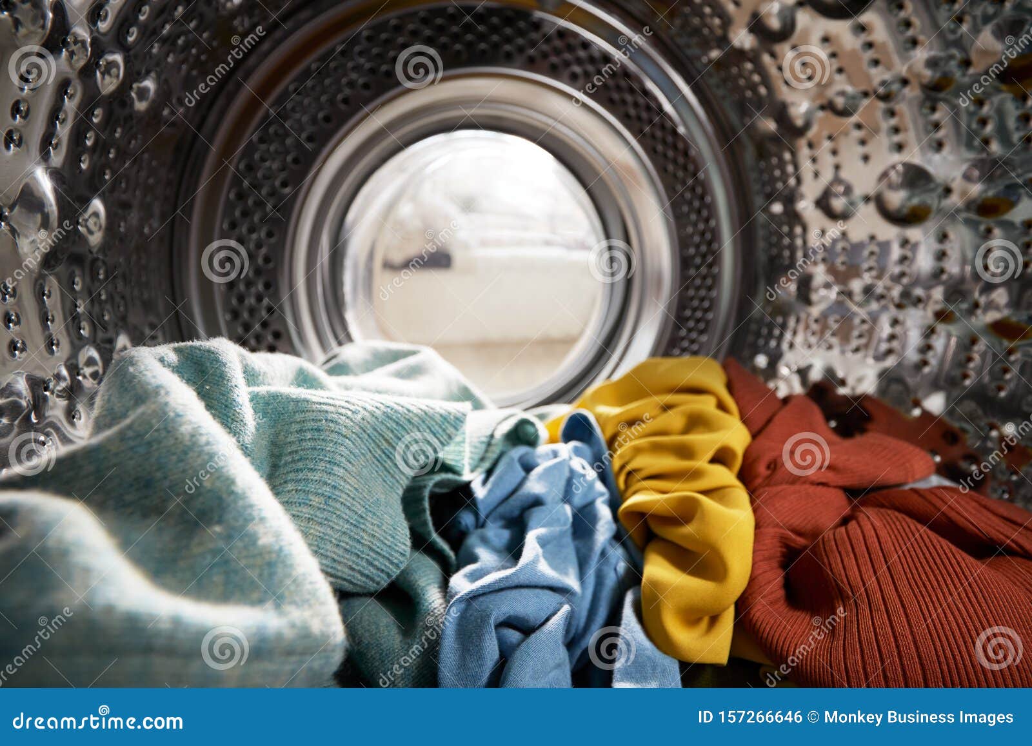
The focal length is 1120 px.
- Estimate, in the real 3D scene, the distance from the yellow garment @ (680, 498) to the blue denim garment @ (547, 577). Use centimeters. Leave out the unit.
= 9.9
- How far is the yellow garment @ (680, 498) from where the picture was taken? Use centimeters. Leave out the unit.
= 61.1
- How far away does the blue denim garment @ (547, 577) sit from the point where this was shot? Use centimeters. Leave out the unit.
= 55.5
